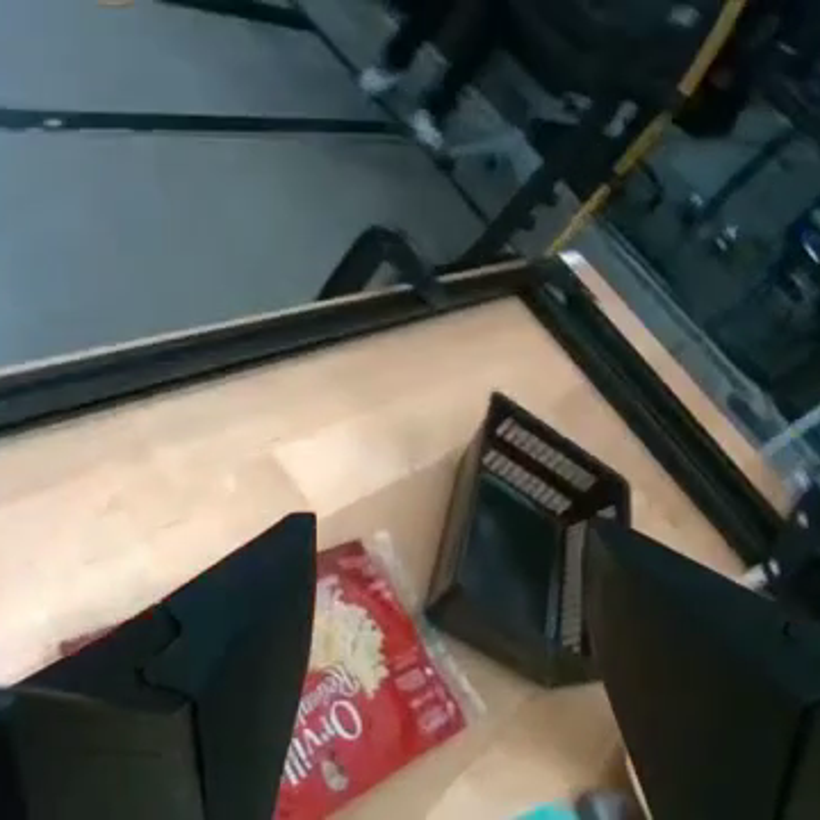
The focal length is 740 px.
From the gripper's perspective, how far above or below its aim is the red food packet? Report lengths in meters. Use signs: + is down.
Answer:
0.185
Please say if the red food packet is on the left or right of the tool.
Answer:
left
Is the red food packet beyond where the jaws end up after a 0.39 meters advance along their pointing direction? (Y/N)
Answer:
N
